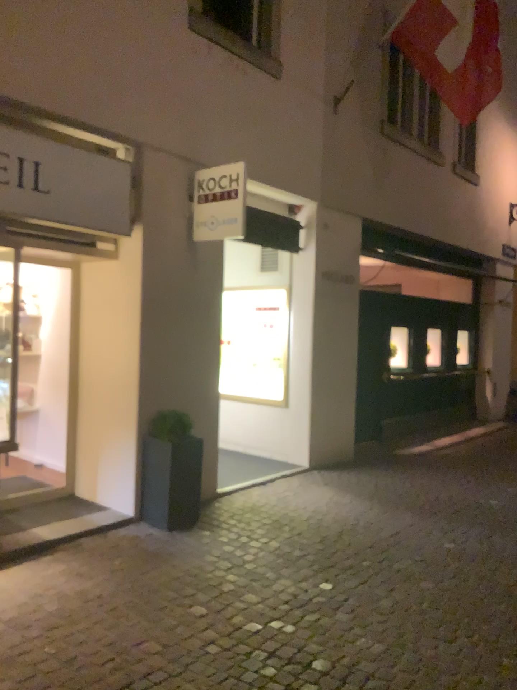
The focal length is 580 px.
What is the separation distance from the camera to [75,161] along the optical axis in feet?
14.1

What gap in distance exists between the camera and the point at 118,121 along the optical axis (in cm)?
454

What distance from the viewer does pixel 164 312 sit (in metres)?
4.93

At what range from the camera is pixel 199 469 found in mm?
4969

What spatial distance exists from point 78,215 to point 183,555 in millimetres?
2603

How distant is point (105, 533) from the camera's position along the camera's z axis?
14.6ft

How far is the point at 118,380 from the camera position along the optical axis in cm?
495

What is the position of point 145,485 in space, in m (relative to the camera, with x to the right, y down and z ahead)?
(-0.92, 1.22, 4.78)

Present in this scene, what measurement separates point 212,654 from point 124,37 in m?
4.32

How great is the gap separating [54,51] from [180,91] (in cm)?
117

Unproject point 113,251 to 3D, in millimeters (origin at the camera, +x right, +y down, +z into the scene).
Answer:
(-1203, -723, 4844)

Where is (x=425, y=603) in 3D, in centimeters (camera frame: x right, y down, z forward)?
(100, 159, 347)

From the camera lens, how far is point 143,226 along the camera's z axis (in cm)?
480

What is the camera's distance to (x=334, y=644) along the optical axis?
9.88ft

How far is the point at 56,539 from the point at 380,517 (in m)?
2.61

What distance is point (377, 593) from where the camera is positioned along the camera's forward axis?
11.9 feet

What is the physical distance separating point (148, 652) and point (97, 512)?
2.00 meters

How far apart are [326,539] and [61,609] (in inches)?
79.4
